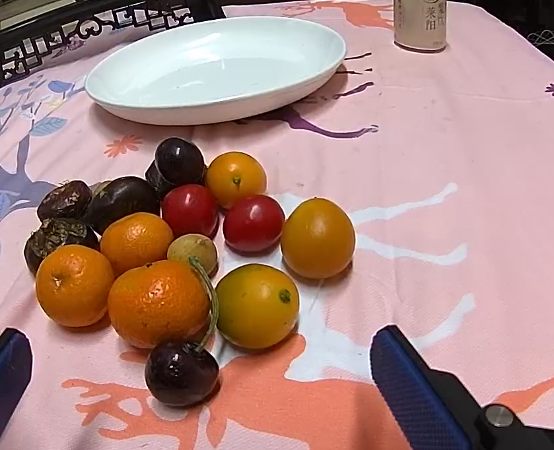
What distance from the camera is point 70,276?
165 millimetres

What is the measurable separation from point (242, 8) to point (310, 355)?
2.004 feet

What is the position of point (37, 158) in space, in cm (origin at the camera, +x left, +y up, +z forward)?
(20.5, 5.9, 30.5)

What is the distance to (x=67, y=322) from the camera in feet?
0.550

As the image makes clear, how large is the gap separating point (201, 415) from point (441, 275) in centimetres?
12.9

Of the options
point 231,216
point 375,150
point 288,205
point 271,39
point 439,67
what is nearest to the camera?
point 231,216

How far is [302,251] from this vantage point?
18.3 centimetres

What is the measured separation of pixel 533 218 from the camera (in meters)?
0.210

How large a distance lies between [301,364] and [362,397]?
1.17 inches

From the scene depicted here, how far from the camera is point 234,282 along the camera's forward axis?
0.528 ft

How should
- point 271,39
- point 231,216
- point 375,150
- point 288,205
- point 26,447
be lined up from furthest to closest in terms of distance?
1. point 271,39
2. point 375,150
3. point 288,205
4. point 231,216
5. point 26,447

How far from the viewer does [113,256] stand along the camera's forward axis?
0.186 m

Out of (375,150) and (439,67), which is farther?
(439,67)

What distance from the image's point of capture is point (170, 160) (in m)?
0.216

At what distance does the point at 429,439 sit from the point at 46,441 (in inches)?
5.79

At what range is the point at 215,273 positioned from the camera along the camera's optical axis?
7.70 inches

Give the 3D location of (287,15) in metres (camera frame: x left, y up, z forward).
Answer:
(-0.026, 0.311, 0.552)

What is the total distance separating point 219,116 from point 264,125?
40 mm

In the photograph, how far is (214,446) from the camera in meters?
0.137

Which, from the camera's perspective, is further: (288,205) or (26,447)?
(288,205)

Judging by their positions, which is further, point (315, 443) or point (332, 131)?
point (332, 131)

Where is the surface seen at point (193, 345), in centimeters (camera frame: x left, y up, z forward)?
(3.1, -4.6, 14.8)

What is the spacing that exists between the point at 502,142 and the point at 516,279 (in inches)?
5.19
